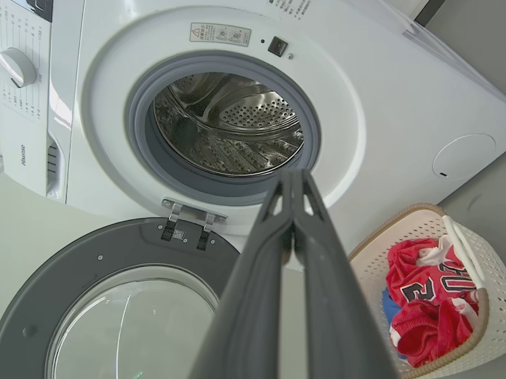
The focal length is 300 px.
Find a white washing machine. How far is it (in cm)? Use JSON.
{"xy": [209, 66], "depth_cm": 43.9}
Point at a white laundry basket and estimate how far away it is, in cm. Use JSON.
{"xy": [422, 221], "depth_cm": 55.0}
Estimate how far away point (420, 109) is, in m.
0.471
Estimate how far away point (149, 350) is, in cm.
52.3
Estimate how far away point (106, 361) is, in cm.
49.4
